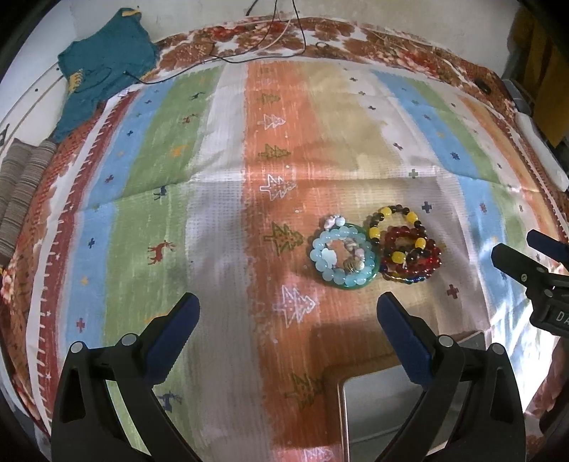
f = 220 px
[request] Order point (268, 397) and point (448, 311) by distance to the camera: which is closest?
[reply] Point (268, 397).
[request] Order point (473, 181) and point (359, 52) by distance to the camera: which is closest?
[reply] Point (473, 181).
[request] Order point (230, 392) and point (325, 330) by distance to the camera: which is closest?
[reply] Point (230, 392).
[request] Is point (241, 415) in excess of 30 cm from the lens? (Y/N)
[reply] N.
